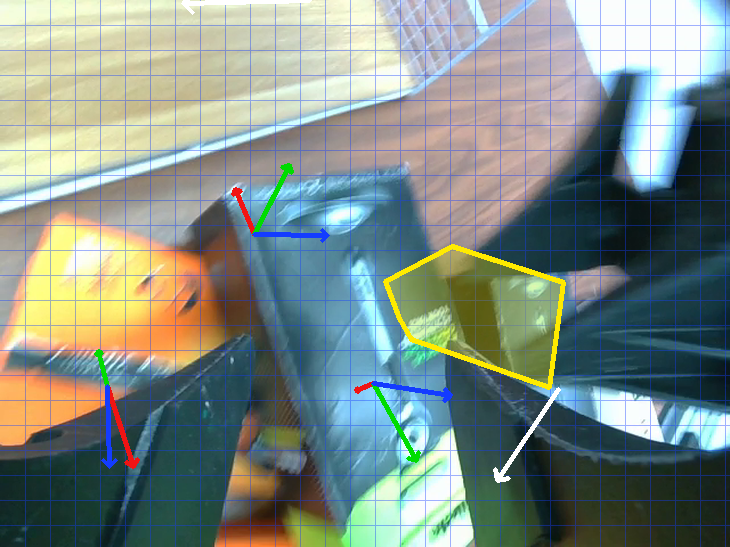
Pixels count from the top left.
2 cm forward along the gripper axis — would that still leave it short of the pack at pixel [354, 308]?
yes
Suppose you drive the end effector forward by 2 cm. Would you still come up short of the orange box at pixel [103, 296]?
yes
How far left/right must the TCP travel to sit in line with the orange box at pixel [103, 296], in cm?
10.3 cm to the left
